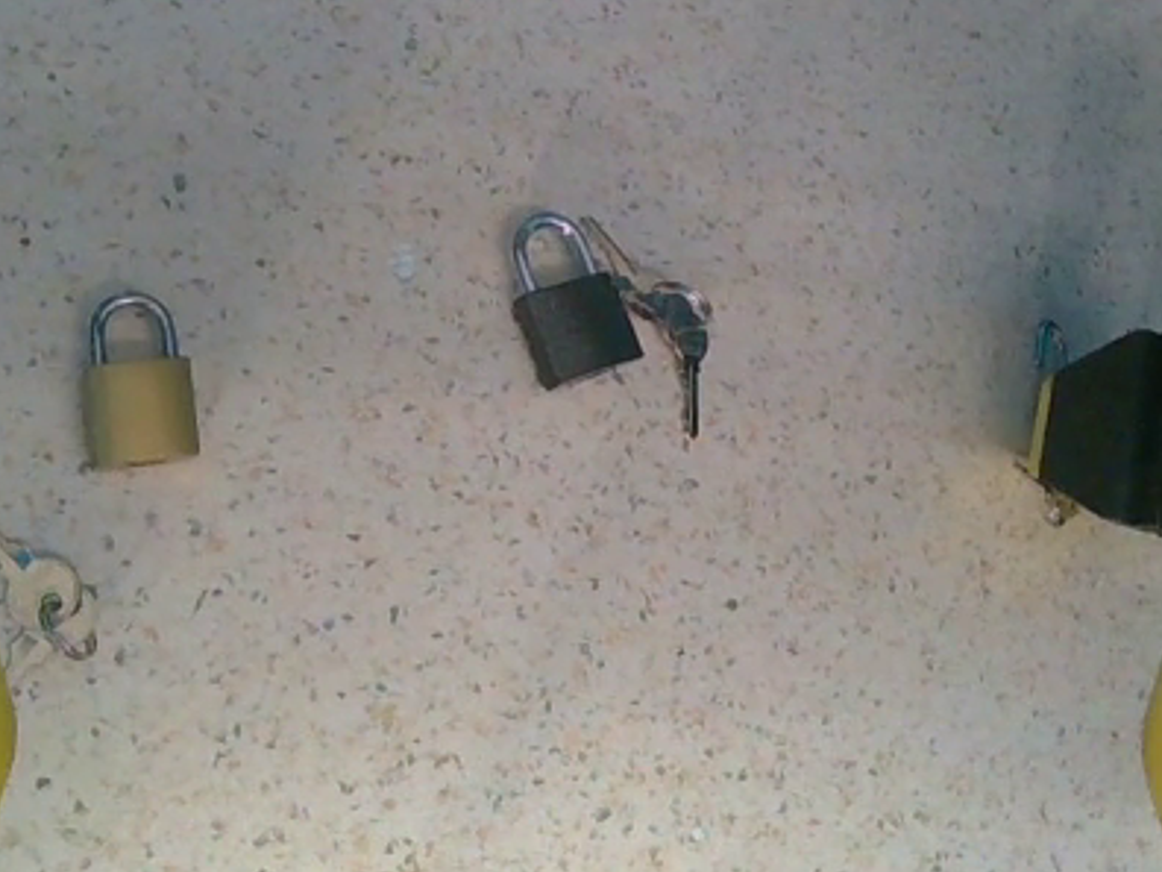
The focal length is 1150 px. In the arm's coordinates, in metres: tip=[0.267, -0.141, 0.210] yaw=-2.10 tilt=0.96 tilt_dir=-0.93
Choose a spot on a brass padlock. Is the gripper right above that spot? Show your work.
Brass padlock: pixel (142, 418)
Going straight down, the gripper lands at: (147, 721)
Offset right in the image: about -0.012 m
Offset up in the image: about 0.066 m
Image right, in the arm's axes = (cos(yaw), sin(yaw)) = (cos(-2.10), sin(-2.10)) = (-0.505, -0.863)
Image up, in the arm's axes = (-sin(yaw), cos(yaw)) = (0.863, -0.505)
Move = offset right * image right + offset up * image up = -0.012 * (-0.505, -0.863) + 0.066 * (0.863, -0.505) = (0.063, -0.023) m
Goal = tip + move = (0.267, -0.141) + (0.063, -0.023) = (0.330, -0.164) m
Distance to move = sqrt(0.063^2 + (-0.023)^2) = 0.067 m
Lined up (within 0.02 m)? 0.067 >= 0.02, so no
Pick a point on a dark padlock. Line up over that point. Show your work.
Dark padlock: pixel (579, 336)
Going straight down, the gripper lands at: (147, 721)
Offset right in the image: about 0.102 m
Offset up in the image: about 0.105 m
Image right, in the arm's axes = (cos(yaw), sin(yaw)) = (cos(-2.10), sin(-2.10)) = (-0.505, -0.863)
Image up, in the arm's axes = (-sin(yaw), cos(yaw)) = (0.863, -0.505)
Move = offset right * image right + offset up * image up = 0.102 * (-0.505, -0.863) + 0.105 * (0.863, -0.505) = (0.039, -0.141) m
Goal = tip + move = (0.267, -0.141) + (0.039, -0.141) = (0.306, -0.282) m
Distance to move = sqrt(0.039^2 + (-0.141)^2) = 0.146 m
Lined up to begin with (within 0.02 m)? 0.146 >= 0.02, so no
